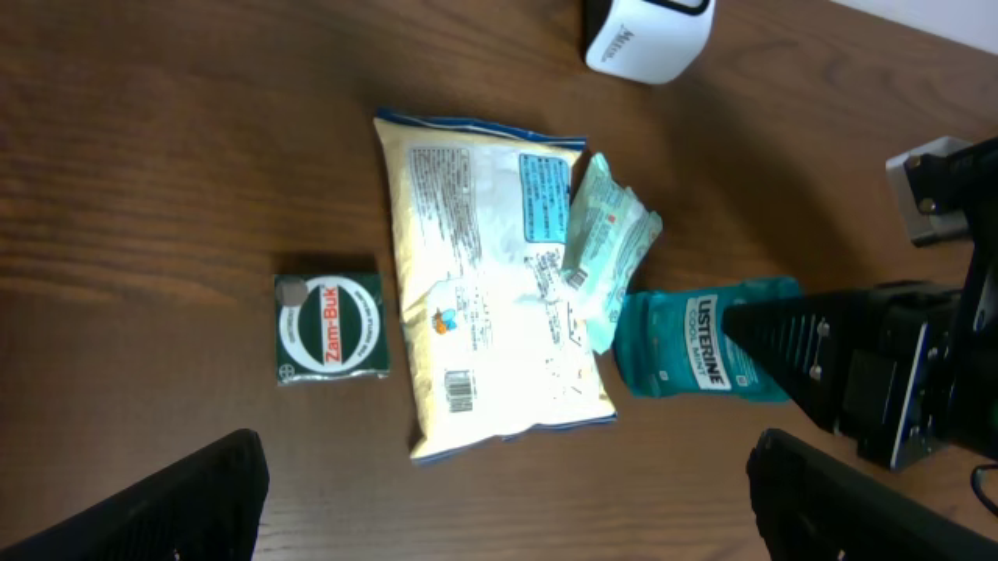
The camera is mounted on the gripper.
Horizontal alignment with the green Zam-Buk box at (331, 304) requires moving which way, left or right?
left
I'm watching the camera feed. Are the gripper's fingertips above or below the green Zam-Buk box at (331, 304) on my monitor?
below
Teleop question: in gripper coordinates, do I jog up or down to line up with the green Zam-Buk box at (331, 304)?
down
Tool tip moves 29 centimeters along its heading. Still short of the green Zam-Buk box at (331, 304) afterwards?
no
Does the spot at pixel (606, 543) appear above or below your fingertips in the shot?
below
